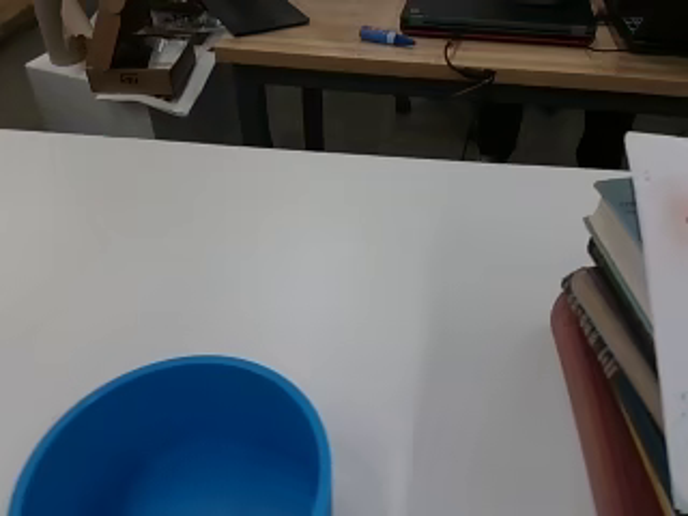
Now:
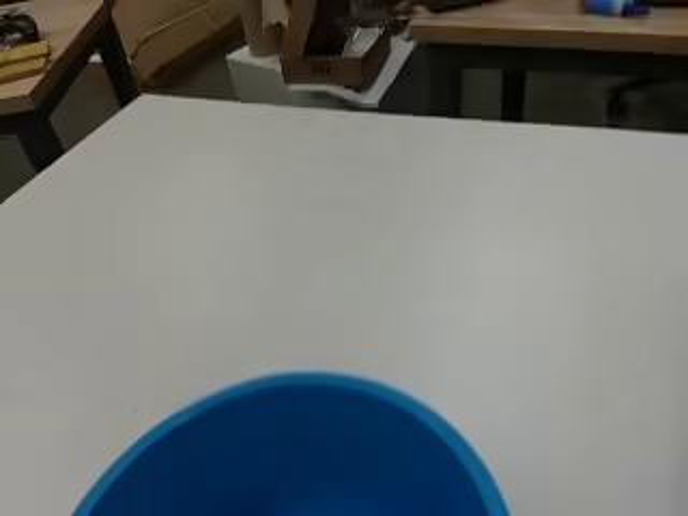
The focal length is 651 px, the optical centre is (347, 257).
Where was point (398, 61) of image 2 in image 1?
[205, 70]
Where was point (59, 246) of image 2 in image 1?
out of view
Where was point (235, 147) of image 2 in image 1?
[72, 176]
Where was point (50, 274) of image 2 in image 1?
out of view
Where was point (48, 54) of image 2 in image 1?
out of view
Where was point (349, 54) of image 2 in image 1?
[156, 66]
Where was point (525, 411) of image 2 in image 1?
[329, 367]
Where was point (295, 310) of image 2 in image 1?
[151, 314]
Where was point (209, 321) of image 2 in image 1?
[77, 330]
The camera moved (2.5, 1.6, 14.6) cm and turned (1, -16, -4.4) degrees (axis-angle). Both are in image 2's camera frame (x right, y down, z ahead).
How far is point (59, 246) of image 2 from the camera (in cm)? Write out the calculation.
In image 1: out of view, so can't triangulate
Depth by eye ≈ 55.3 cm
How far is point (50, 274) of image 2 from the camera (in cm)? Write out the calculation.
In image 1: out of view, so can't triangulate
Depth by eye ≈ 52.5 cm
